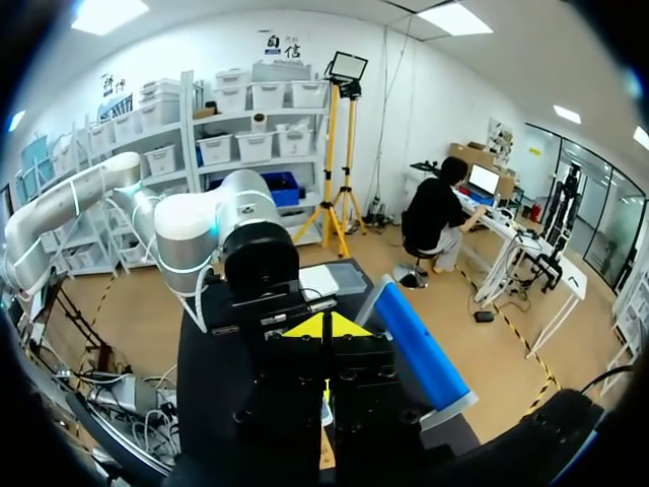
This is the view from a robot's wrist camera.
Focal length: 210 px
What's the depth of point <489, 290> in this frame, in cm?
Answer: Approximately 152.5 cm.
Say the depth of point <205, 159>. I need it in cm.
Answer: Approximately 146.9 cm.
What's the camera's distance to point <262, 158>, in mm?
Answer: Approximately 1572 mm.
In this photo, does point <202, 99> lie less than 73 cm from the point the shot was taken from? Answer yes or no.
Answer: No.
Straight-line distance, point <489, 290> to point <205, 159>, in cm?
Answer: Approximately 274.1 cm.
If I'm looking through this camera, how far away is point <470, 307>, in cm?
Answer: Approximately 155.0 cm.
